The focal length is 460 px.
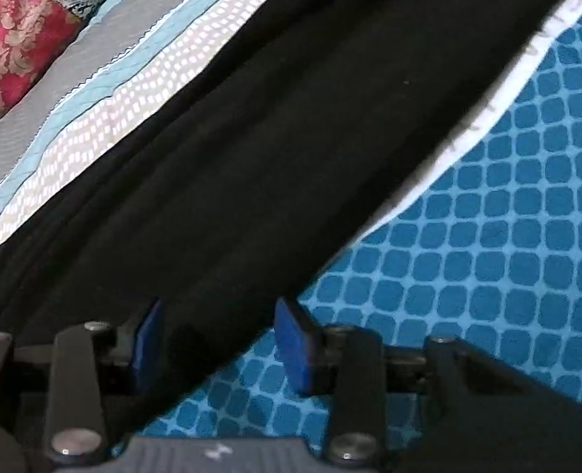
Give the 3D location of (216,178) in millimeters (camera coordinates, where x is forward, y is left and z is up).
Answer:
(199, 32, 25)

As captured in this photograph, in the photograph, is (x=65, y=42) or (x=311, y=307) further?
(x=65, y=42)

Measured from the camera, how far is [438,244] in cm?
15.0

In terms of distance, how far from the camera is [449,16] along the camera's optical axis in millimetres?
180

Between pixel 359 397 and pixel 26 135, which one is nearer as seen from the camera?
pixel 359 397

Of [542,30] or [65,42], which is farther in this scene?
[65,42]

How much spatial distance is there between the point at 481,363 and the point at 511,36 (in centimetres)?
13.8

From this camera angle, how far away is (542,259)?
0.127 m

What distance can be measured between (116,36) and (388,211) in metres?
0.492

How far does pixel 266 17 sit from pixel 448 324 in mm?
176

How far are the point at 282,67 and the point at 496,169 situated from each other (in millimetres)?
111

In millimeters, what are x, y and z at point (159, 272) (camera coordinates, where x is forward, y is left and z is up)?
(190, 54, -15)

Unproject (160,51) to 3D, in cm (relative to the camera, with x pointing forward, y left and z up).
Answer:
(39.8, 11.7, 16.9)

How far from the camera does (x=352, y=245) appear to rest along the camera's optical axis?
6.60 inches

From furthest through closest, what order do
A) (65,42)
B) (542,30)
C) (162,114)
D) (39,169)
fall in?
(65,42) → (39,169) → (162,114) → (542,30)

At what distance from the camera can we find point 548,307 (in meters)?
0.121

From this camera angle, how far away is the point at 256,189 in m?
0.186

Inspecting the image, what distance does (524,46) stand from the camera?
16.1 cm

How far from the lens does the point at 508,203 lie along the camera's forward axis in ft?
0.464

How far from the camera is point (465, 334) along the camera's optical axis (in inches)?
5.12

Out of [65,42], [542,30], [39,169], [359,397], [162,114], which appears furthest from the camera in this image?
[65,42]

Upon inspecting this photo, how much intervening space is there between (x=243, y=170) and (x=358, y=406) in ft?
0.452
